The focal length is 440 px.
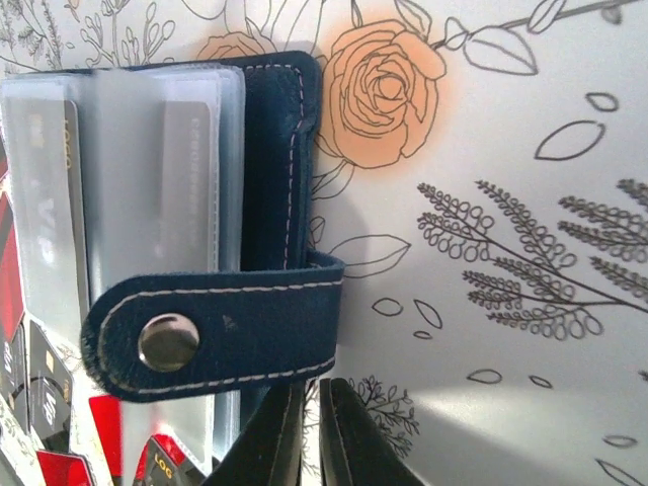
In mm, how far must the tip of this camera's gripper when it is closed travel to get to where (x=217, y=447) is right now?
28

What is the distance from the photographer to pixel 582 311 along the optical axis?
6.5 cm

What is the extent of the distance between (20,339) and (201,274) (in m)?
0.240

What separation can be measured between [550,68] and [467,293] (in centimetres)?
3.7

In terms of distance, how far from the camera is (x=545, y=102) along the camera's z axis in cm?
6.4

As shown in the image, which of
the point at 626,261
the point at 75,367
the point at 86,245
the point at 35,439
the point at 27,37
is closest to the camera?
the point at 626,261

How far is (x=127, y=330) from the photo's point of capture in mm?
66

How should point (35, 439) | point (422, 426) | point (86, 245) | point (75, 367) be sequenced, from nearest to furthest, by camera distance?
point (422, 426)
point (86, 245)
point (75, 367)
point (35, 439)

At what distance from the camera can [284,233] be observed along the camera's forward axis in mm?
92

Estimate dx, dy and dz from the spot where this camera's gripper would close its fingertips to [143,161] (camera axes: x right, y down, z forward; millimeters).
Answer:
(-44, -55, 13)

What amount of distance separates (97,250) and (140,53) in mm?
61

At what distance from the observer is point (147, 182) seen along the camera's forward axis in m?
0.107

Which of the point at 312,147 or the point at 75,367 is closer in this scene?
the point at 312,147

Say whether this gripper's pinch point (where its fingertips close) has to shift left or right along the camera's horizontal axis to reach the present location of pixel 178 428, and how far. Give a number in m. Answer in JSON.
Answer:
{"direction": "left", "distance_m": 0.036}

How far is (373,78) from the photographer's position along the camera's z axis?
0.263 feet

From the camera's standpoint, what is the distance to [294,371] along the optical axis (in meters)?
0.083

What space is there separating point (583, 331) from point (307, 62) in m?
0.068

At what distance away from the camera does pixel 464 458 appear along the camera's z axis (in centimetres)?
8.1

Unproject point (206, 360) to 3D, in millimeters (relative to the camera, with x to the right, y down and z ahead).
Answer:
(-20, 20, 73)

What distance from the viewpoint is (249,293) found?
0.250 ft

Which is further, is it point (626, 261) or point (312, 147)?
point (312, 147)

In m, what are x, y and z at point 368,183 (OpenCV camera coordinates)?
(0.008, -0.011, 0.085)

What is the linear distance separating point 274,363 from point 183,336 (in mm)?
18

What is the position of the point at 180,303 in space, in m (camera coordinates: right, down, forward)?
(-0.024, 0.010, 0.070)

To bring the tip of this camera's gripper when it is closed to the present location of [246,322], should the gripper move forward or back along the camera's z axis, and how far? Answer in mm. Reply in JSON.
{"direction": "back", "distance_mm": 19}

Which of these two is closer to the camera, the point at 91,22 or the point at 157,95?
the point at 157,95

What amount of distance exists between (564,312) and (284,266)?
5.3 cm
